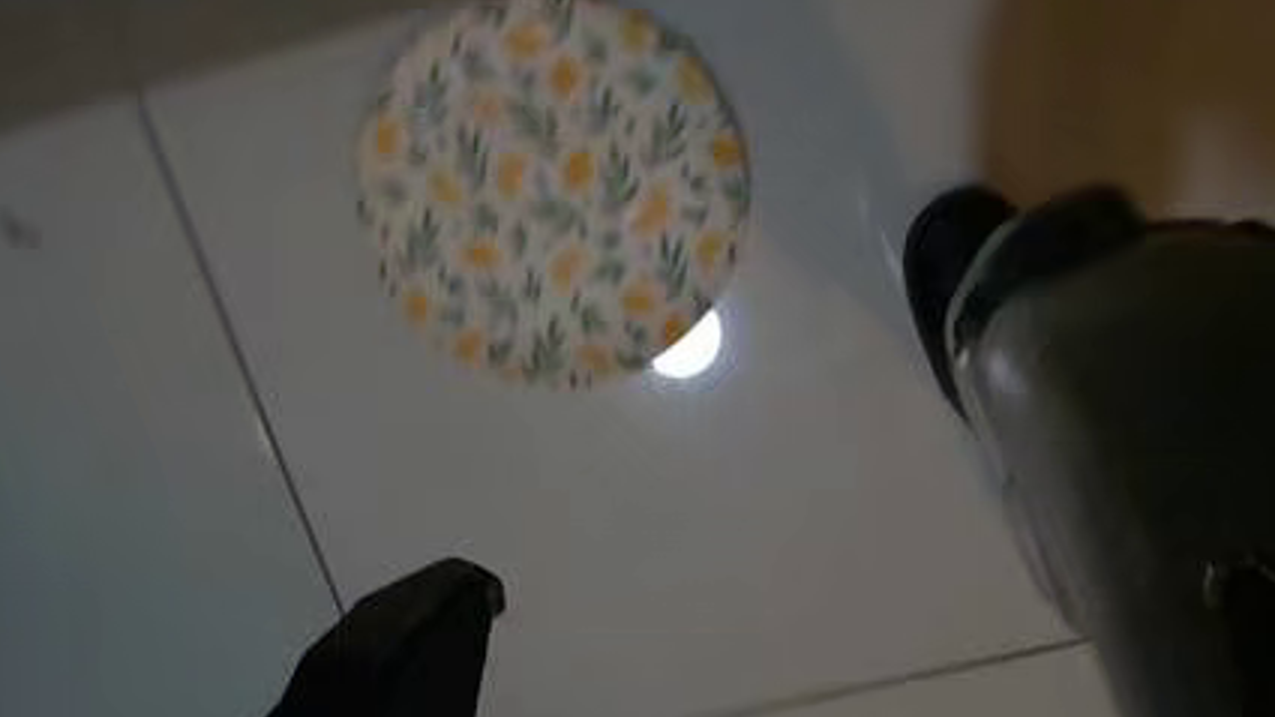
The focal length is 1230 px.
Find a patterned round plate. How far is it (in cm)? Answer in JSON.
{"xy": [553, 169], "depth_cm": 60.7}
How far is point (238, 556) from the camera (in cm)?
67.6
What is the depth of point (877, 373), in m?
0.64
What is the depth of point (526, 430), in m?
0.65
